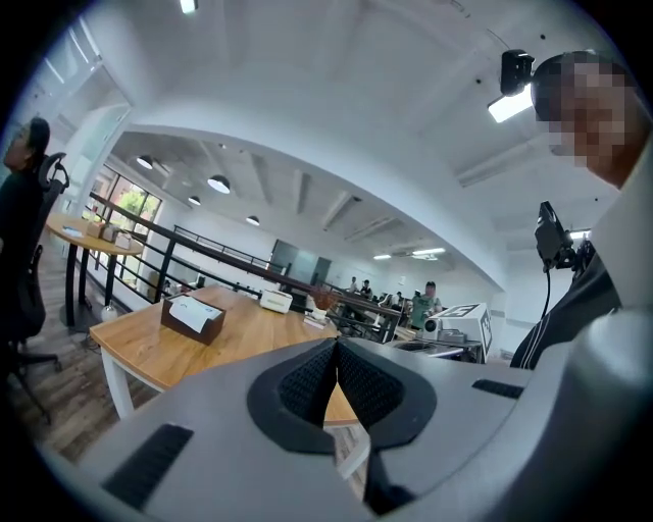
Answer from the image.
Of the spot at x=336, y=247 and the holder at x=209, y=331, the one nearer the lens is the holder at x=209, y=331.
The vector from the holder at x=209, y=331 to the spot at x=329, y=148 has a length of 2.04 m.
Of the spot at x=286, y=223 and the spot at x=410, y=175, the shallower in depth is the spot at x=410, y=175.
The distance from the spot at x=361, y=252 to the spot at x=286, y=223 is 3.77 m.
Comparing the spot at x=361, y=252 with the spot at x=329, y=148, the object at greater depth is the spot at x=361, y=252.
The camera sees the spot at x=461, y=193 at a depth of 2.28 m.
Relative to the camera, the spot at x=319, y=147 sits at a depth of 1.58 m.
